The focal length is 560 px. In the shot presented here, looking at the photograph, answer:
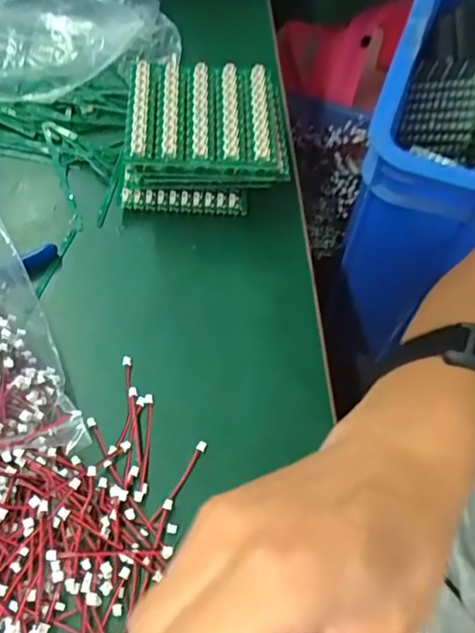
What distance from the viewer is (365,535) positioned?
0.534ft

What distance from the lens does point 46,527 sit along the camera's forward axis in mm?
248

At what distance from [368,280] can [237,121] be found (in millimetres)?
306

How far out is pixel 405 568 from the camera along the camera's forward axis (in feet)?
0.556

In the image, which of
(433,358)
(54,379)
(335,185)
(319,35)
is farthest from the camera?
(319,35)

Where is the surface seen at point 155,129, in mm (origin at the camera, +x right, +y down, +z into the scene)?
(-50, -111, 342)

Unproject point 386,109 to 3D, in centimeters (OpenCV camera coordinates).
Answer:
(12.4, -17.3, 50.1)

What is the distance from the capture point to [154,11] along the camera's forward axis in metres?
0.436

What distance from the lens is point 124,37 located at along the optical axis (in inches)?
15.37

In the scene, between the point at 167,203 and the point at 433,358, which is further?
the point at 167,203

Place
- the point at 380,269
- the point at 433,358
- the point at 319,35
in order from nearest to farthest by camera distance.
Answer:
the point at 433,358 → the point at 380,269 → the point at 319,35

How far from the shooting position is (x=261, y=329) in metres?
0.339

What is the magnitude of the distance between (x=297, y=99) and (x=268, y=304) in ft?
2.550

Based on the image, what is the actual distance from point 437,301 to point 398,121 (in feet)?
1.325

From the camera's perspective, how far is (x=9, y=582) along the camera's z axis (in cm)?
23.7

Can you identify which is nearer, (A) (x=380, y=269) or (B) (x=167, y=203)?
(B) (x=167, y=203)

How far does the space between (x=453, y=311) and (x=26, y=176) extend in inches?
11.26

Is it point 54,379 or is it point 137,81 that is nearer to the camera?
point 54,379

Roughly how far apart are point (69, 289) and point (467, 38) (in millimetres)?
771

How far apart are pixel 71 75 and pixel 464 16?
64.4cm

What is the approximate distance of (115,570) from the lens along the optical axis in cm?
24.8

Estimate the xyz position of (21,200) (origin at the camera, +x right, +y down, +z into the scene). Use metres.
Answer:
(-0.143, -0.076, 0.366)

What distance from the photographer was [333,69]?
1.289 m
